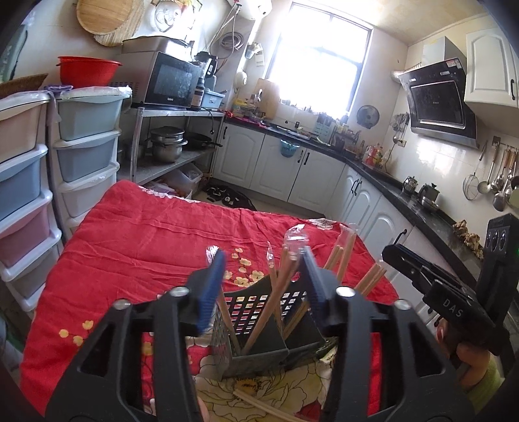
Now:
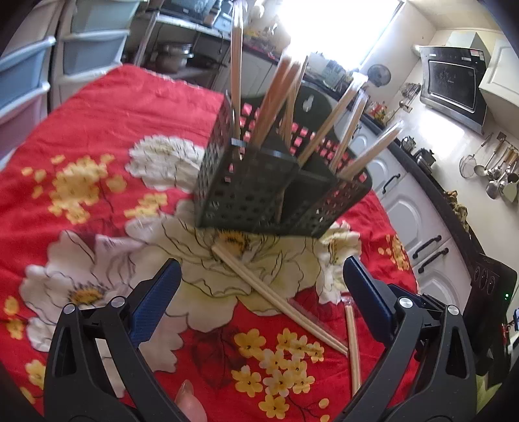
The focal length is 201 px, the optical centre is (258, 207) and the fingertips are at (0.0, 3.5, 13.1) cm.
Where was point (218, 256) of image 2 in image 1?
[239, 397]
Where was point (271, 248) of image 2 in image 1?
[278, 384]
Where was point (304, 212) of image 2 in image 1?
[304, 354]
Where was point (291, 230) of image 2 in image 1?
[295, 364]
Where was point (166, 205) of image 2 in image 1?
[191, 365]
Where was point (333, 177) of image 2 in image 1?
[320, 339]
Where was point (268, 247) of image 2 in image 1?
[276, 384]
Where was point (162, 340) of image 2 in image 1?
out of view
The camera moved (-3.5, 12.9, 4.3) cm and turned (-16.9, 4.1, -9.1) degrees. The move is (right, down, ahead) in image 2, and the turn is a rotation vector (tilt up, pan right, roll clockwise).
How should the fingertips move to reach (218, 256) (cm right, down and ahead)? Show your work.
In image 1: (239, 397)
Lens distortion: too large to triangulate
Depth ≈ 18.1 cm
Right of the camera ≈ -3.7 cm
Down from the camera ≈ 4.6 cm
Offset = (right, down, depth) − fingertips = (-3.7, 4.6, 18.1) − (0.0, 3.5, 13.1) = (-3.7, 1.1, 5.0) cm
Is that point where the fingertips would close? no
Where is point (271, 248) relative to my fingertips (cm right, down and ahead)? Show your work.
In image 1: (278, 384)
Lens distortion: too large to triangulate
Depth ≈ 20.8 cm
Right of the camera ≈ 1.3 cm
Down from the camera ≈ 4.4 cm
Offset = (right, down, depth) − fingertips = (1.3, 4.4, 20.8) − (0.0, 3.5, 13.1) = (1.3, 0.9, 7.7) cm
Is that point where the fingertips would close? no
